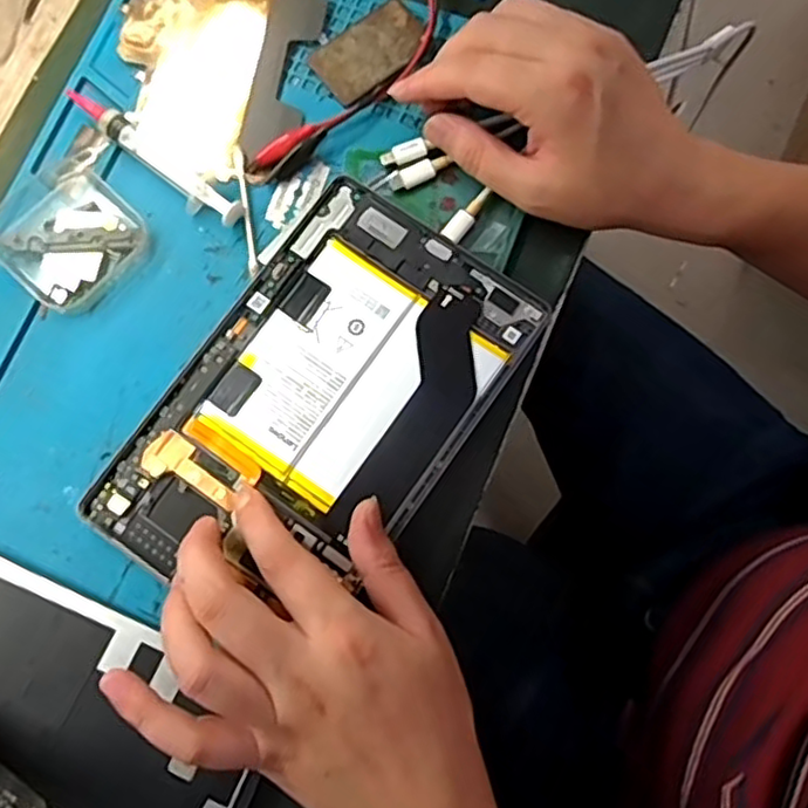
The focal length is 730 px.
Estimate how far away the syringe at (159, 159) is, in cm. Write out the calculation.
Endpoints: (67, 90), (240, 219)
Physical size: about 10.9 cm
Size in pixels = sqrt((240 - 67)^2 + (219 - 90)^2) = 216 px
Distance from the camera = focal length * physical size / size in pixels = 730 * 10.9 / 216 = 36.8 cm
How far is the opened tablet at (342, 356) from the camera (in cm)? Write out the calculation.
Endpoints: (434, 233), (166, 579)
Physical size: about 20.7 cm
Size in pixels = sqrt((434 - 166)^2 + (579 - 233)^2) = 438 px
Distance from the camera = focal length * physical size / size in pixels = 730 * 20.7 / 438 = 34.5 cm
